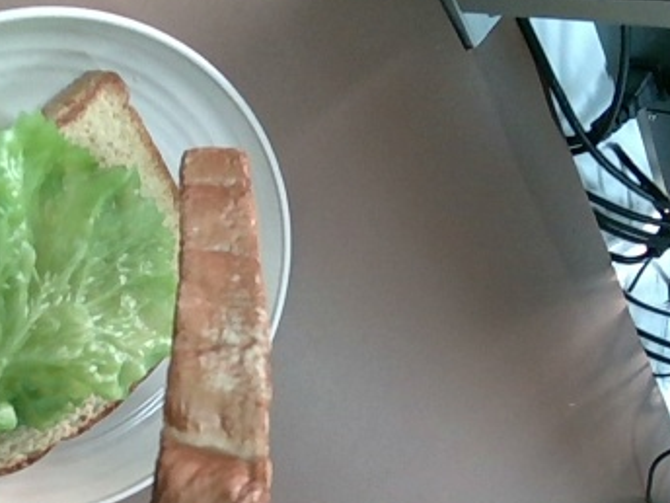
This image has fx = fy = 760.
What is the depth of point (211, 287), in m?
0.133
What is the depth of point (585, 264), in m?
0.523
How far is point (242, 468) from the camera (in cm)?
10.9
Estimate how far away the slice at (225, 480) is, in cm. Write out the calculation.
True size ≈ 1.6 cm
Opposite edges: (156, 475), (269, 484)
Size in the image = √((269 - 156)² + (484 - 475)²) = 113 px
Distance from the camera = focal length × true size / size in the image = 760 × 1.6 / 113 = 10.8 cm
